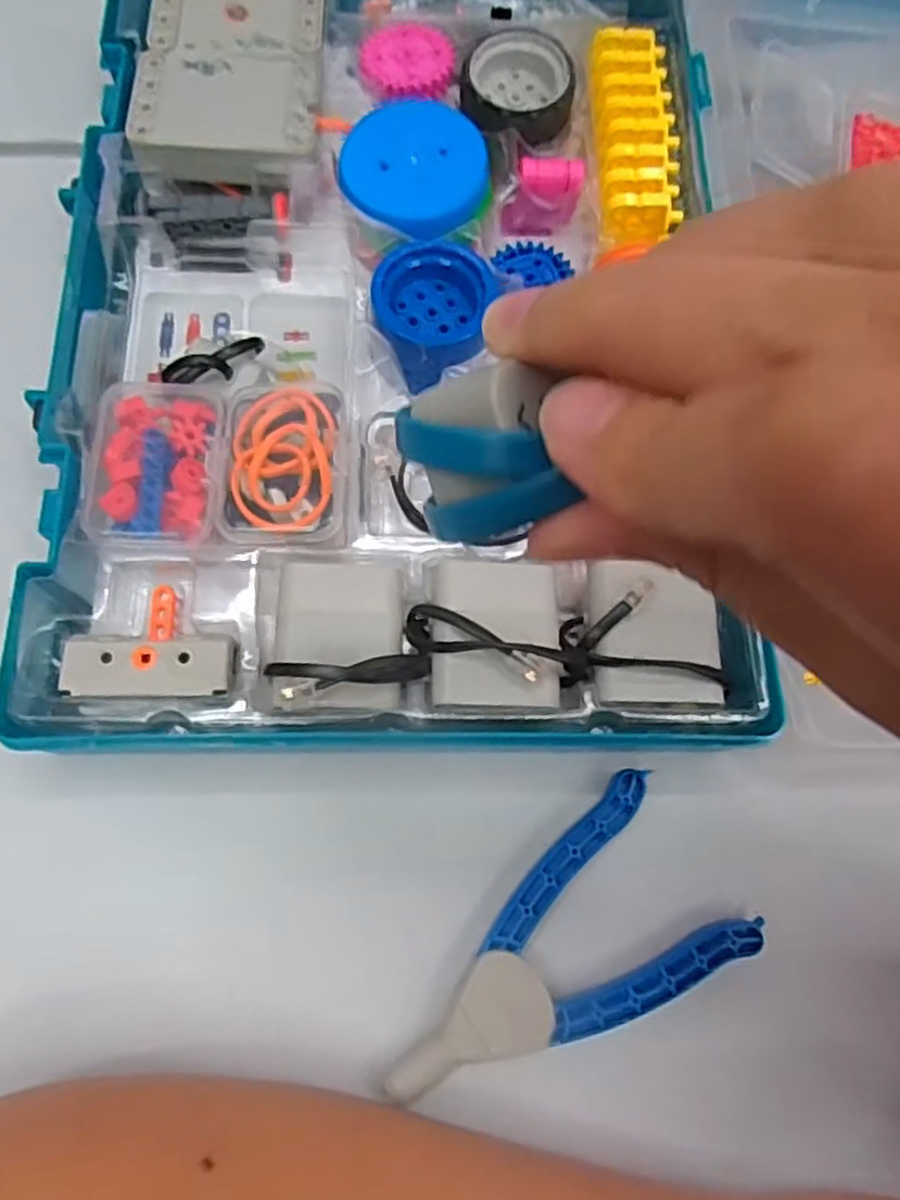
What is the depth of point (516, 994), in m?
0.256
